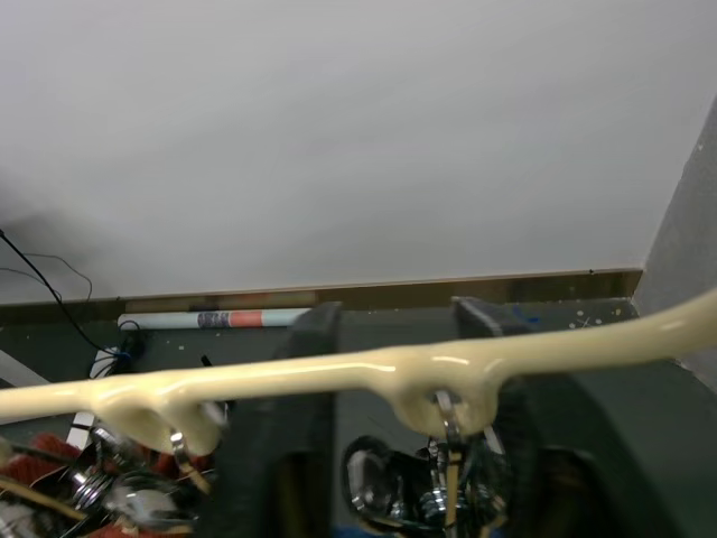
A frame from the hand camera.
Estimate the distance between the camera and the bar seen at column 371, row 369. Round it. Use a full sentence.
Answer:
The estimated depth of the bar seen at column 371, row 369 from the camera is 7 cm.
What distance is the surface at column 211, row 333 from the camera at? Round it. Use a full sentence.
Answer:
The surface at column 211, row 333 appears at a camera distance of 114 cm.
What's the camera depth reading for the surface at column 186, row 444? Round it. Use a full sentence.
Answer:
The depth of the surface at column 186, row 444 is 8 cm.
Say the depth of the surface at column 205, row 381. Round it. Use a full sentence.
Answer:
The z-distance from the camera to the surface at column 205, row 381 is 7 cm.
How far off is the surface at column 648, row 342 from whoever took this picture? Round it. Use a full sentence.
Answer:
From the lens, the surface at column 648, row 342 is about 7 cm away.
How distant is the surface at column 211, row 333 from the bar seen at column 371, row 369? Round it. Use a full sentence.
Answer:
A straight line from the bar seen at column 371, row 369 to the surface at column 211, row 333 would be 115 cm long.
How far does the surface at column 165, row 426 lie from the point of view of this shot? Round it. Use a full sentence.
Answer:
The distance between the camera and the surface at column 165, row 426 comes out to 8 cm.
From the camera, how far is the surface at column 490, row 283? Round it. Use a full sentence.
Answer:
The surface at column 490, row 283 lies at roughly 105 cm from the camera.
